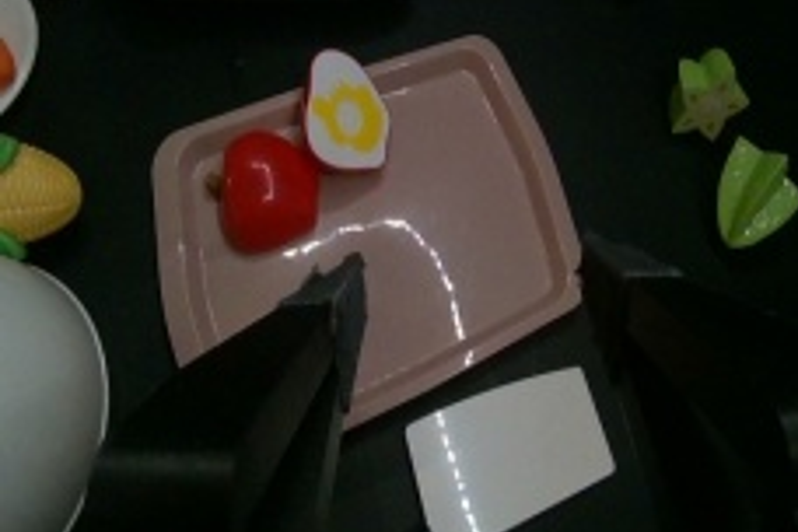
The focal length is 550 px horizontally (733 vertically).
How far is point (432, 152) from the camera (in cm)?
33.9
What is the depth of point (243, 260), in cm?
29.3
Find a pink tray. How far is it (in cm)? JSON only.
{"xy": [474, 197], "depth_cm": 33.4}
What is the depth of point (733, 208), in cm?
34.7
